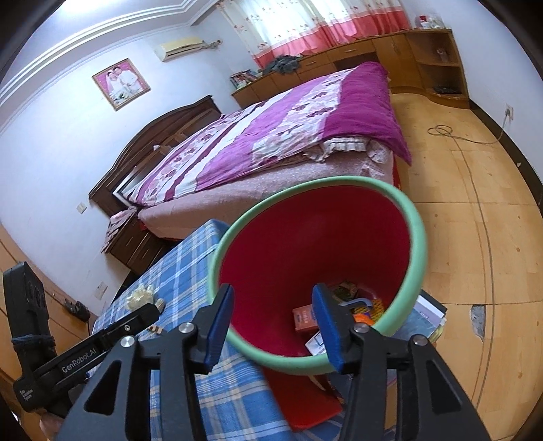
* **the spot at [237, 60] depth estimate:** 257 centimeters
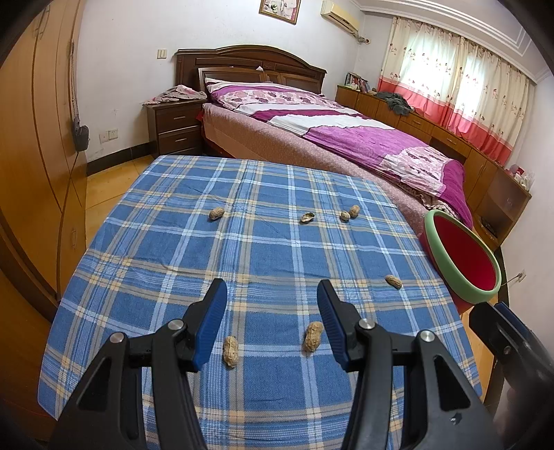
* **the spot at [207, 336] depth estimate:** 8 centimeters
